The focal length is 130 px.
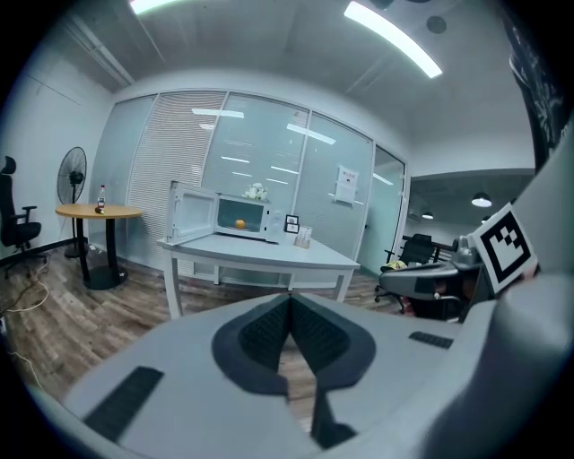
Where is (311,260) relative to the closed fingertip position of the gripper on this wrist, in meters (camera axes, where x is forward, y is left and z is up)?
(0.529, -0.107, -0.099)

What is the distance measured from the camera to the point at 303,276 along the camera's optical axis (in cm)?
169.8

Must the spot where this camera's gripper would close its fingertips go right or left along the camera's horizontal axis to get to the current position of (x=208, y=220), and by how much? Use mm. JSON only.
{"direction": "left", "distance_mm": 457}

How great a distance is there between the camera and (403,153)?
1.915 m

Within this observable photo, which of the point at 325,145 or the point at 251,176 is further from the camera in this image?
the point at 325,145

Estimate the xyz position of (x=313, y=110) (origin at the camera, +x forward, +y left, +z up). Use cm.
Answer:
(142.4, -33.5, 155.3)

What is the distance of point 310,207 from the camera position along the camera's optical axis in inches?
63.83

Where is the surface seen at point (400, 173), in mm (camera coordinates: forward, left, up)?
(2026, -2135, 1056)

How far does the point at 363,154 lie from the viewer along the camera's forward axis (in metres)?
1.698

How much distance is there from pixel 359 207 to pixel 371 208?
351mm

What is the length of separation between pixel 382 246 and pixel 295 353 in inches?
86.19

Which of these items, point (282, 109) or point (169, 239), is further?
point (282, 109)

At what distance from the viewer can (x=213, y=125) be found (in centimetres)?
121.8

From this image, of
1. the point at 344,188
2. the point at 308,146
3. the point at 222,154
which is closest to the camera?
the point at 222,154

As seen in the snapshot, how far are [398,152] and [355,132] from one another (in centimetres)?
107.1

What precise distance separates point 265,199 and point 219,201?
293mm

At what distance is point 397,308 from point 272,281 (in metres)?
1.779

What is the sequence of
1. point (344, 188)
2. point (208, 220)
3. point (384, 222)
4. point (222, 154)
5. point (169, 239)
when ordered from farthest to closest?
point (384, 222), point (344, 188), point (222, 154), point (208, 220), point (169, 239)

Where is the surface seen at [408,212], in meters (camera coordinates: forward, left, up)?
(2.333, -2.591, 0.345)

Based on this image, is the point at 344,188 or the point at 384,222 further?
the point at 384,222

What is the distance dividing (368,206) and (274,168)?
1410mm

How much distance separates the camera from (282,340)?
3.50 inches

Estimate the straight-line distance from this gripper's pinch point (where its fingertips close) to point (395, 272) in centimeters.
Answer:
12.4

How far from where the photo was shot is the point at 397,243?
6.943 feet

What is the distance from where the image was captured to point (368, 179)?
1766 millimetres

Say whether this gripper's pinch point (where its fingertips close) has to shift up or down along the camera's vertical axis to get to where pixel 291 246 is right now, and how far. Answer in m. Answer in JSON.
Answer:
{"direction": "down", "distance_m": 0.057}

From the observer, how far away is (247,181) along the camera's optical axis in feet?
4.624
